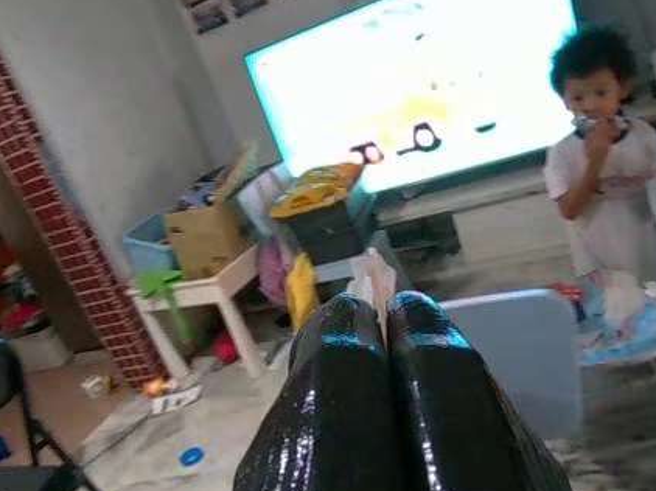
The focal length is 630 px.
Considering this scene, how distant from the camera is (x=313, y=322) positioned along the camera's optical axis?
0.285ft

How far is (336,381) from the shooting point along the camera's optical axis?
6.7 centimetres

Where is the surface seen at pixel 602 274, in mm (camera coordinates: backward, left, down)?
(-1519, -657, 69)

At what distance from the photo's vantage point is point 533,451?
6.4 centimetres

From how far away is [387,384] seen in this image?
2.84 inches

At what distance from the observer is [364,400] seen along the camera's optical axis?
0.066 m

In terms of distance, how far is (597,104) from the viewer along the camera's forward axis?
1.423 metres

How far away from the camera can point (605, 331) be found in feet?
4.523

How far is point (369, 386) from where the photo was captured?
2.69 inches

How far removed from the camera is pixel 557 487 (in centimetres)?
6.2
